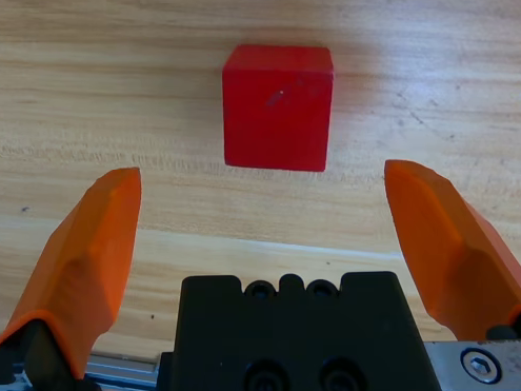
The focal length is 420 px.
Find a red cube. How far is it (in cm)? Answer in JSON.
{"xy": [277, 89], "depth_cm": 14.8}
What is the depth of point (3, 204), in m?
0.246
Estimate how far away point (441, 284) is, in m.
0.104
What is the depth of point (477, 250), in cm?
9.3
